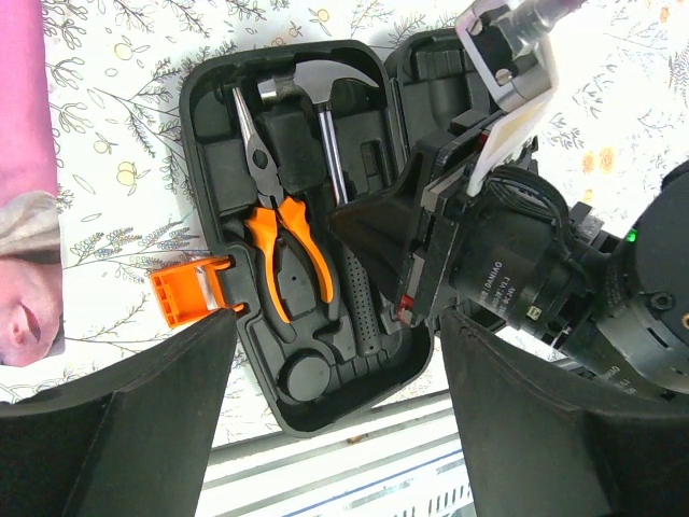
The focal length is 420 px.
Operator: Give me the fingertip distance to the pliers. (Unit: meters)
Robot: The pliers are 0.135 m away.
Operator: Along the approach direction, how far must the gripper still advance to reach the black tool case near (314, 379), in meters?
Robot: The black tool case: 0.049 m.
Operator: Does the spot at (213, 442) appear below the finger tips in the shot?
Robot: Yes.
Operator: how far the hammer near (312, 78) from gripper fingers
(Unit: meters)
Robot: About 0.170 m.
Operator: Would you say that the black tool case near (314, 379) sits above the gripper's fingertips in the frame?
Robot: No.
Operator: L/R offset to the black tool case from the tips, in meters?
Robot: About 0.019 m to the left.
